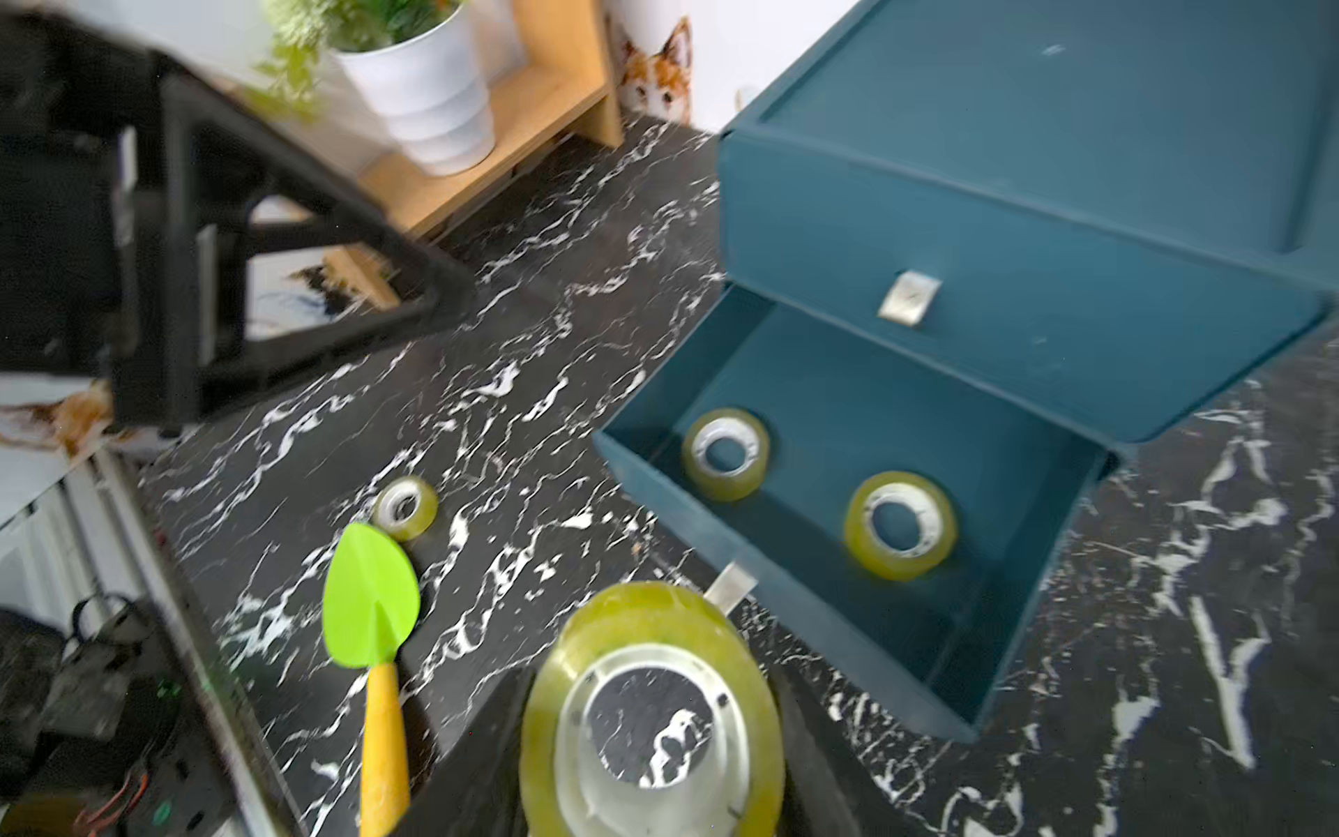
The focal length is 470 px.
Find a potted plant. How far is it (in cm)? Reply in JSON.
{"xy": [402, 44], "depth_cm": 40.2}
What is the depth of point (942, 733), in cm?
16.8
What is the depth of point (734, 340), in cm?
30.4
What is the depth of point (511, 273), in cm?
52.8
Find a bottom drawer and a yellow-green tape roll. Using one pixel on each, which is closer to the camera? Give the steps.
Bottom drawer: pixel (858, 411), depth ≈ 27.8 cm
Yellow-green tape roll: pixel (895, 486), depth ≈ 24.1 cm
Comparison: 24.1 < 27.8
Answer: yellow-green tape roll
